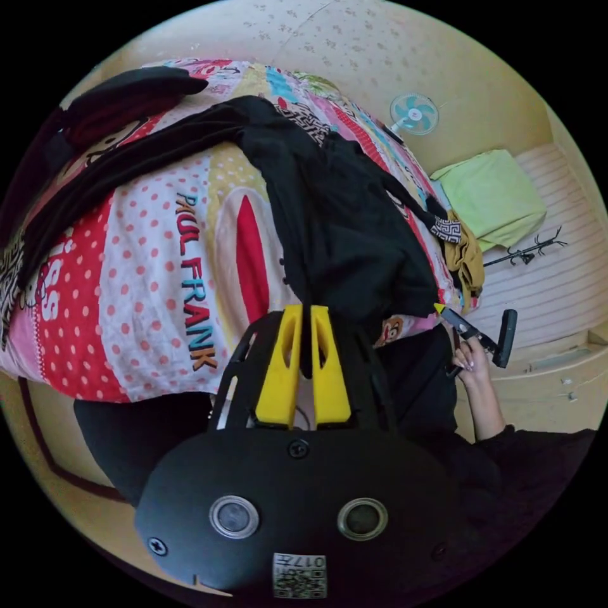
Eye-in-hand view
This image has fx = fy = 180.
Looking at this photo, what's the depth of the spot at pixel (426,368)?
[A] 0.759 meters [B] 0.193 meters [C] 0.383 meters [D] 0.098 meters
[C] 0.383 meters
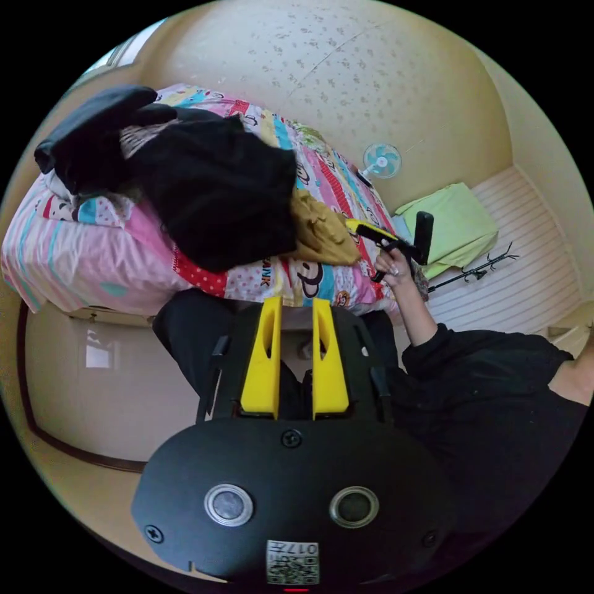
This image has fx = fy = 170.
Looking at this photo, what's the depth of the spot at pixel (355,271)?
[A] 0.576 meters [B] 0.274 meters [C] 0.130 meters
[A] 0.576 meters
